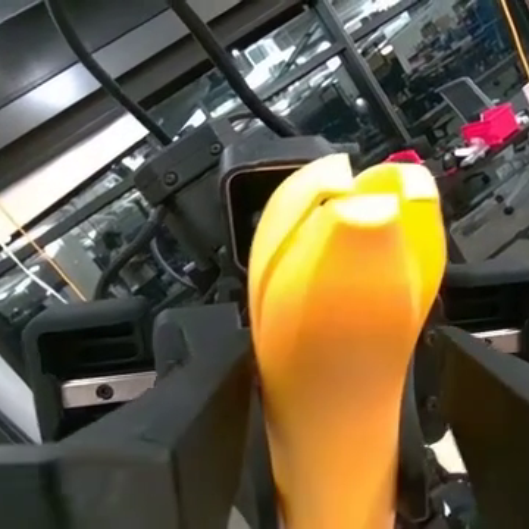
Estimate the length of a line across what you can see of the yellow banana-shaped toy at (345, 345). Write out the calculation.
Physical size ≈ 2.9 cm
Endpoints: (253, 334), (411, 354)
Size in the image = √((411 − 253)² + (354 − 334)²) = 159 px
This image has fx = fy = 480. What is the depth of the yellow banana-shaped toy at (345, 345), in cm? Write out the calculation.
Distance from the camera = focal length × physical size / size in the image = 480 × 2.9 / 159 = 8.8 cm
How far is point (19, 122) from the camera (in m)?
2.916
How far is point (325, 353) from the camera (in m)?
0.084
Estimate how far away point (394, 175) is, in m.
0.089
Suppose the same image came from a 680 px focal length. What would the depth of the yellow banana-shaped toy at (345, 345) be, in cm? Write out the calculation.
Distance from the camera = focal length × physical size / size in the image = 680 × 2.9 / 159 = 12.4 cm
